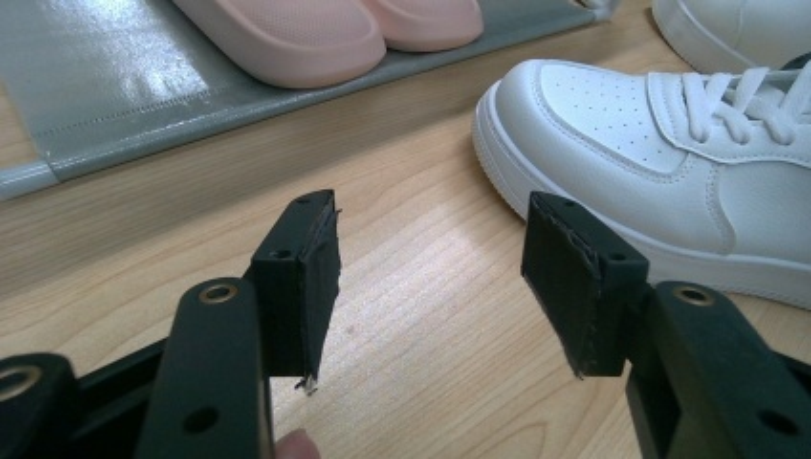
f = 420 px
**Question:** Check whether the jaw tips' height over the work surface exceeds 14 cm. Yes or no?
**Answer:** No.

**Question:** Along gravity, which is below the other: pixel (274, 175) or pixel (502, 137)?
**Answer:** Pixel (274, 175).

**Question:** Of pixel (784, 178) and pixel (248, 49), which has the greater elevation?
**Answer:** Pixel (784, 178).

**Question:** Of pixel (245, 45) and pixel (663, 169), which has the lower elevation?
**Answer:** Pixel (245, 45).

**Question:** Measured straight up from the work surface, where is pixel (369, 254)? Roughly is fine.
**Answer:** 0 cm.

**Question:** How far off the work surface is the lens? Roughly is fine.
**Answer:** 16 cm.

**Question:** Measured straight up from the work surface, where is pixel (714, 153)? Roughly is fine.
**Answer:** 7 cm.

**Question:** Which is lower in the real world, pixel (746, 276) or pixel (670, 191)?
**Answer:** Pixel (746, 276).

